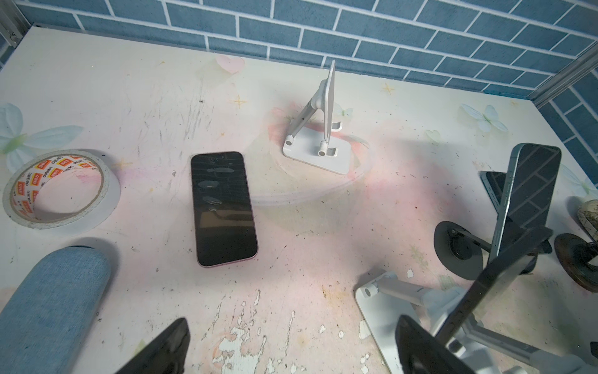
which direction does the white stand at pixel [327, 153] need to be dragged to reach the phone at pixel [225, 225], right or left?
Left.
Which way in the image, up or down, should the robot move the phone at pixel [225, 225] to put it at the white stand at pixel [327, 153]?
Up.
